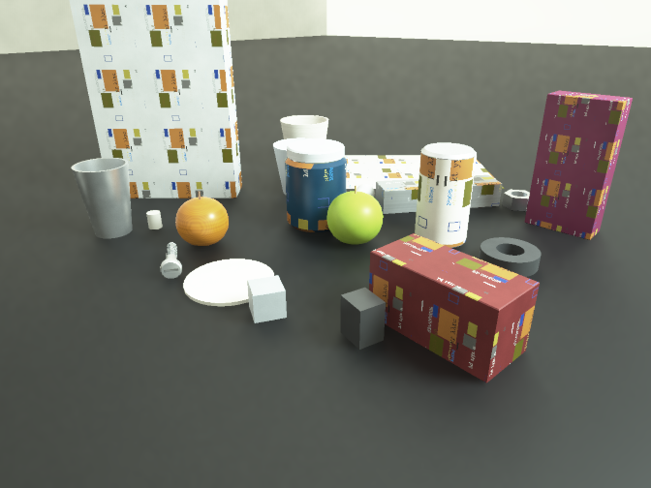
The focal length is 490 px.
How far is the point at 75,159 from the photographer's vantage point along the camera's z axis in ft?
3.31

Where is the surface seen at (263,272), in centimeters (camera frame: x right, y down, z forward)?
(-6.9, 3.2, 56.2)

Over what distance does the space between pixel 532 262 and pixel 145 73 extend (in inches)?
22.87

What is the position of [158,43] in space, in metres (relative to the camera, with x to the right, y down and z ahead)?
(-0.234, -0.281, 0.697)

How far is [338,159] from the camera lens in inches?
25.21

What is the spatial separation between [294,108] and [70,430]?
1.28m

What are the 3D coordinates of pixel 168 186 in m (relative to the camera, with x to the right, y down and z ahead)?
(-0.249, -0.091, 0.787)

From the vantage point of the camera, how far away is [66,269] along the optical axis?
0.58 m

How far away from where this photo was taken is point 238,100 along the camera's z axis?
1659mm

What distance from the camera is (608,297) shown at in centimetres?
51.4

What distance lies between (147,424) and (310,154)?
37.4cm

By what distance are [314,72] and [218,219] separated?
1969 mm

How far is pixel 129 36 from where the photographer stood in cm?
69.4

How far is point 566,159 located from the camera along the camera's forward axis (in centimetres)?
63.1

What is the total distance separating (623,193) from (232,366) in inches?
28.18

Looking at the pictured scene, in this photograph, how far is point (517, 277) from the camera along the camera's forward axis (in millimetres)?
411

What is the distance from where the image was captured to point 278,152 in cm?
76.9

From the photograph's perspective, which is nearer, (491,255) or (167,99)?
(491,255)

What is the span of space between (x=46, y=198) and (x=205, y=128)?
0.29m
